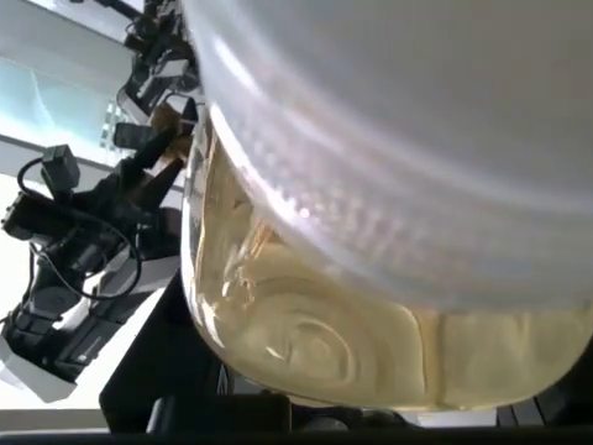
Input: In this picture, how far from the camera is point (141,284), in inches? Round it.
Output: The depth is 21 in.
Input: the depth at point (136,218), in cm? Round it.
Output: Around 52 cm.
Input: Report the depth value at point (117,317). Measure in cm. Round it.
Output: Approximately 53 cm.
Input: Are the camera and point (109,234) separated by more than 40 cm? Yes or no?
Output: Yes.
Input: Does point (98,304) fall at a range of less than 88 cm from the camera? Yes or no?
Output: Yes.
